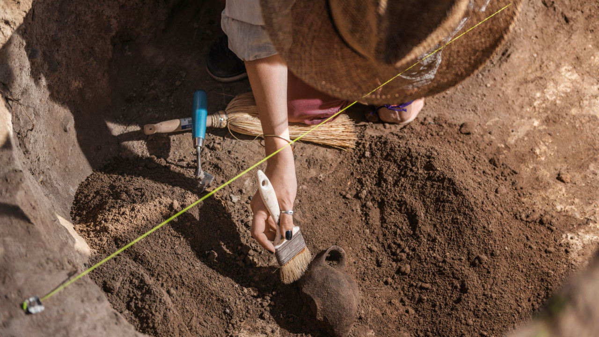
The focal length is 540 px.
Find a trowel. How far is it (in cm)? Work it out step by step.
Position in the image: (200, 134)
Edge pixels: (198, 90), (203, 189)
Apparent span = √((203 − 198)² + (189 − 90)²) = 99 px
Real span ≈ 21.3 cm
Distance = focal length × real span ÷ apparent span = 540 × 21.3 ÷ 99 = 116.2 cm
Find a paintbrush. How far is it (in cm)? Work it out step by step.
Position in the image: (282, 246)
Edge pixels: (259, 170), (298, 279)
Apparent span = √((298 − 259)² + (279 − 170)²) = 116 px
Real span ≈ 21.6 cm
Distance = focal length × real span ÷ apparent span = 540 × 21.6 ÷ 116 = 100.6 cm
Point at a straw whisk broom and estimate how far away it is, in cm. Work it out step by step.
Position in the image: (252, 124)
Edge pixels: (143, 126), (354, 131)
Apparent span = √((354 − 143)² + (131 − 126)²) = 211 px
Real span ≈ 48.0 cm
Distance = focal length × real span ÷ apparent span = 540 × 48.0 ÷ 211 = 122.8 cm
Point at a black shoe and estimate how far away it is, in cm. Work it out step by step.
Position in the image: (224, 62)
Edge pixels: (213, 42), (235, 80)
Apparent span = √((235 − 213)² + (80 − 42)²) = 44 px
Real span ≈ 10.5 cm
Distance = focal length × real span ÷ apparent span = 540 × 10.5 ÷ 44 = 128.9 cm
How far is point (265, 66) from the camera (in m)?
1.029
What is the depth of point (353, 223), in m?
1.112
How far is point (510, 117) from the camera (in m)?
1.255
